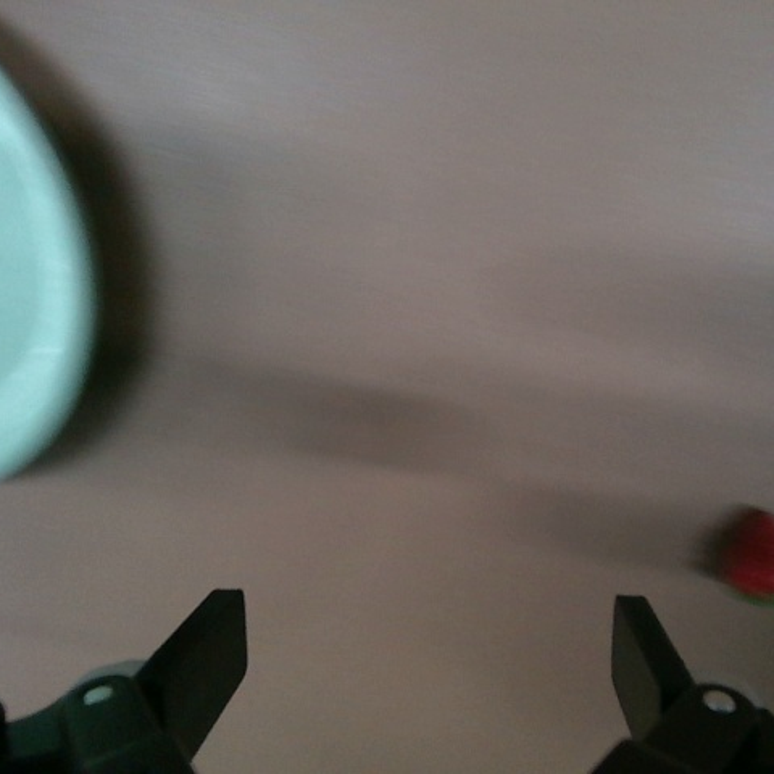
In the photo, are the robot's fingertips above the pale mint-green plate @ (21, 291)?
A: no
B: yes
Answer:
A
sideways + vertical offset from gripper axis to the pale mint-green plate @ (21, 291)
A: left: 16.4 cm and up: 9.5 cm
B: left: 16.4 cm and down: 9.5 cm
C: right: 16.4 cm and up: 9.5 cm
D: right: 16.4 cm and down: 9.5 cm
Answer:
A
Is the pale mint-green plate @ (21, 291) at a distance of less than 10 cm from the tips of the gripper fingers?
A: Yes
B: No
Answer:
B
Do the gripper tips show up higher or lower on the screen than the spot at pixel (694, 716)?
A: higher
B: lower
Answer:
A
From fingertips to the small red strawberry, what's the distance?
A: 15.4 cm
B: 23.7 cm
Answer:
A
